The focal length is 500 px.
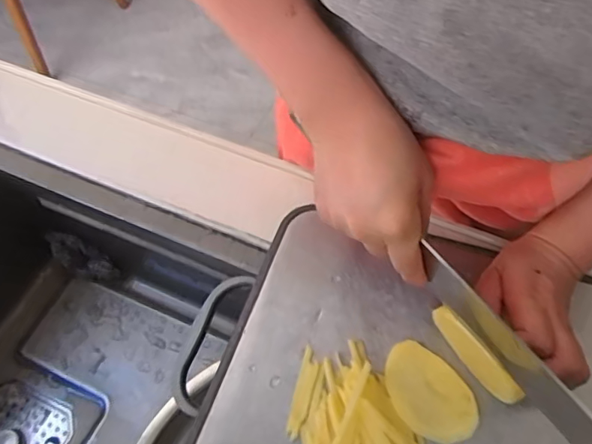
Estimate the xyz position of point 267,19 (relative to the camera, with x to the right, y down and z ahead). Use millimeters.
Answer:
(-17, -130, 320)

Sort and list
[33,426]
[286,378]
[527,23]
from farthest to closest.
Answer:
1. [33,426]
2. [286,378]
3. [527,23]

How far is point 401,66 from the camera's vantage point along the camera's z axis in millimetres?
327

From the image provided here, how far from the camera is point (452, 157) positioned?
0.349 m

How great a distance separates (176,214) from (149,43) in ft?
4.893

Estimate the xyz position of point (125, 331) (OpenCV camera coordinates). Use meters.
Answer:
(-0.219, 0.143, 0.709)

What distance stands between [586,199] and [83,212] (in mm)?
551

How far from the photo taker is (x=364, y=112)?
318 millimetres

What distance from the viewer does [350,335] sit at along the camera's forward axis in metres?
0.437

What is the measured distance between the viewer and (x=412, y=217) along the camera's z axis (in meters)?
0.316

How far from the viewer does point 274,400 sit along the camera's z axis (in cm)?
42.1

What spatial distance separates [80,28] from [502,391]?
1.916 meters

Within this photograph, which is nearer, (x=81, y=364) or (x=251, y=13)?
(x=251, y=13)

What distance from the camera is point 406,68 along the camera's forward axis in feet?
1.072

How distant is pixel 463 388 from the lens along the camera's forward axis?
39.7 centimetres

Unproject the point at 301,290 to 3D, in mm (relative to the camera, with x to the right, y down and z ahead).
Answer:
(7, 61, 462)

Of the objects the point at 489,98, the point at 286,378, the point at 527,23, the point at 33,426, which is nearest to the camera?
the point at 527,23

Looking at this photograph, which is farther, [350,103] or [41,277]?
[41,277]

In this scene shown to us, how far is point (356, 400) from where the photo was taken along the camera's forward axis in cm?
38.6

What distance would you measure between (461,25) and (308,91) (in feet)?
0.378

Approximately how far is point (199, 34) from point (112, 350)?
130.9cm

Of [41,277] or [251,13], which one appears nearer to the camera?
[251,13]

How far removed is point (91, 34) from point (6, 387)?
147.8cm
